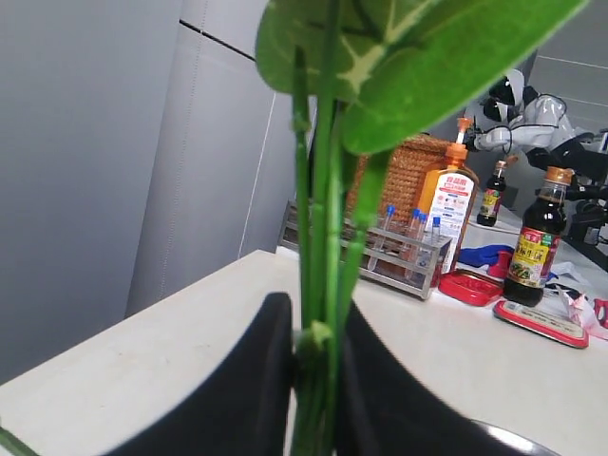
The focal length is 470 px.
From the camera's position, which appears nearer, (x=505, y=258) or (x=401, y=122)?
(x=401, y=122)

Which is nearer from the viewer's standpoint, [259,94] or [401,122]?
[401,122]

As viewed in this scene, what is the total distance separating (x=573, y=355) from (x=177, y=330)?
0.536m

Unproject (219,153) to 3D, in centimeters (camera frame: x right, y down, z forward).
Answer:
(-22.7, -15.0, 129.0)

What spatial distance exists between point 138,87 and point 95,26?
0.473ft

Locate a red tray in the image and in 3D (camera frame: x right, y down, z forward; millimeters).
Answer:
(476, 284), at (305, 134, 824)

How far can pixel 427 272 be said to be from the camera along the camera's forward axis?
73.7 centimetres

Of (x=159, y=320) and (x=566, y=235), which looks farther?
(x=566, y=235)

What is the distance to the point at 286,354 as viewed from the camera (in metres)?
0.097

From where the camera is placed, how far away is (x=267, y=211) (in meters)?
1.736

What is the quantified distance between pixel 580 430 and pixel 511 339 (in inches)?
8.02

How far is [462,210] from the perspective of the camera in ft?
2.723

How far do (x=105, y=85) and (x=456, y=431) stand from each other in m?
0.827

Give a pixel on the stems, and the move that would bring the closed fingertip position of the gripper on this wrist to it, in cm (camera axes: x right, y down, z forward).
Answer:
(319, 284), offset (0.2, -1.6, -2.1)

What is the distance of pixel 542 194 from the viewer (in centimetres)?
81.7

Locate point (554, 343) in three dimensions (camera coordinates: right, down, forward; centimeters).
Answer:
(36.2, 19.5, 68.0)

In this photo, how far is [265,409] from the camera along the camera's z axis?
0.070m

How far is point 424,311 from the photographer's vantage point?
27.19 inches

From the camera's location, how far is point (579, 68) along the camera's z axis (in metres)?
3.293
